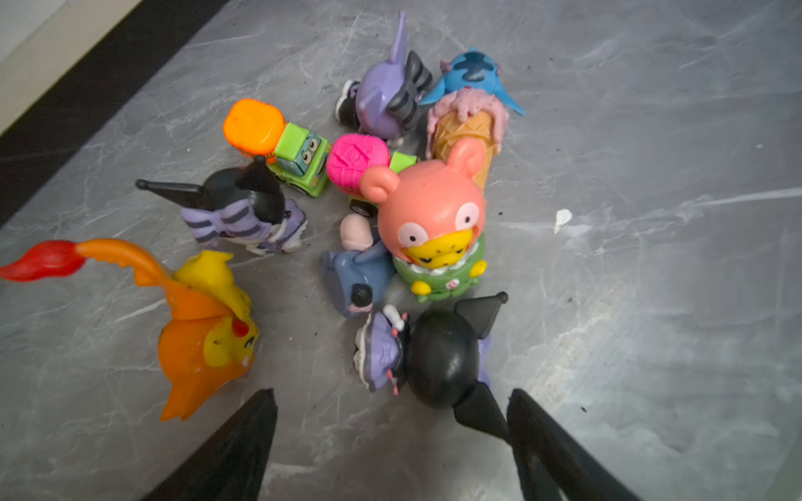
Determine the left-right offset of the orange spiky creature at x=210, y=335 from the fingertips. Should be 7.3 centimetres to the left.
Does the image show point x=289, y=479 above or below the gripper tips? In the image, point x=289, y=479 is below the gripper tips.
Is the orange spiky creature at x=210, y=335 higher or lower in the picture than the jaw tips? In the picture, the orange spiky creature at x=210, y=335 appears higher than the jaw tips.
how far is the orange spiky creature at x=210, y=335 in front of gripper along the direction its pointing 2.7 centimetres along the approach axis.
